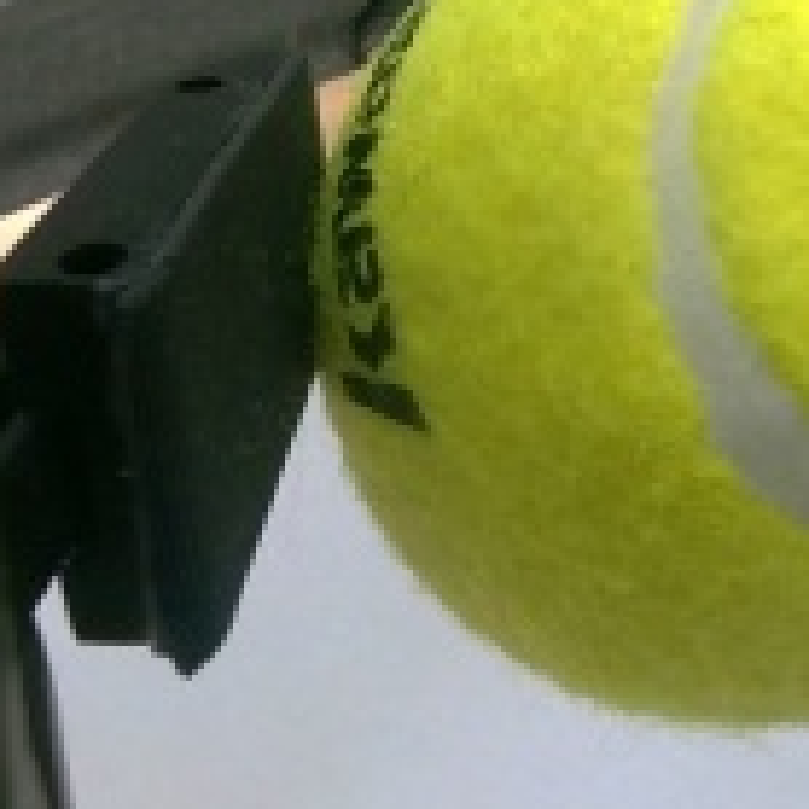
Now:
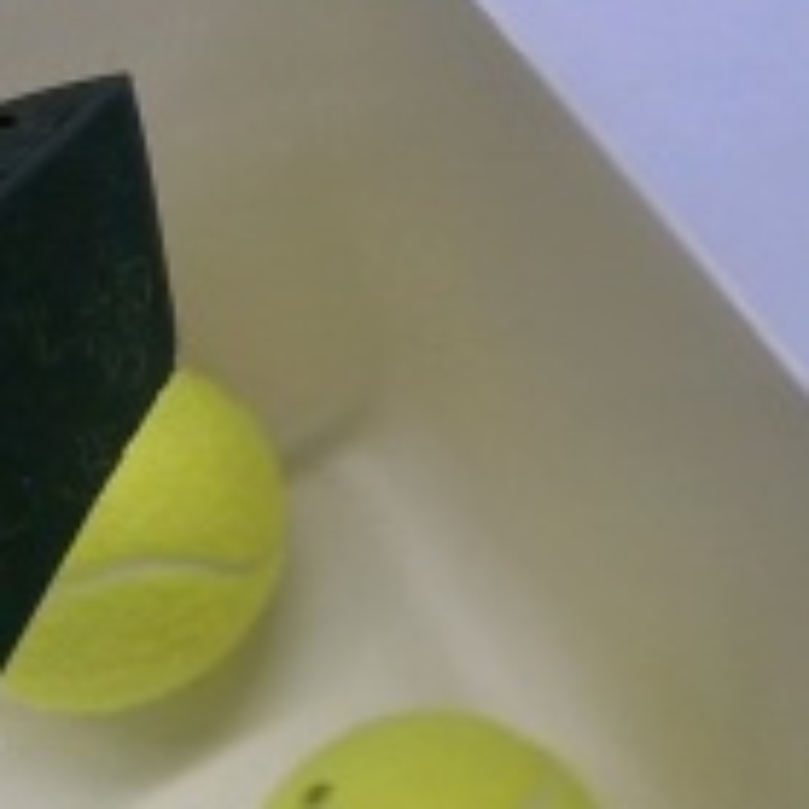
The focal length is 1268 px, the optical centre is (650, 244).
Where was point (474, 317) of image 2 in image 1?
out of view
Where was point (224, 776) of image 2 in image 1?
out of view
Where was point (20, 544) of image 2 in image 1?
on the gripper
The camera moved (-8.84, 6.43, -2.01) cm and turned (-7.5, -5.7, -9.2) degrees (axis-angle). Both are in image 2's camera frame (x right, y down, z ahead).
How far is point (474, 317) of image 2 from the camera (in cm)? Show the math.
Match in image 1: out of view, so can't triangulate
Depth ≈ 23.1 cm
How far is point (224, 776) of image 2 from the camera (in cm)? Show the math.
Match in image 1: out of view, so can't triangulate
Depth ≈ 24.9 cm
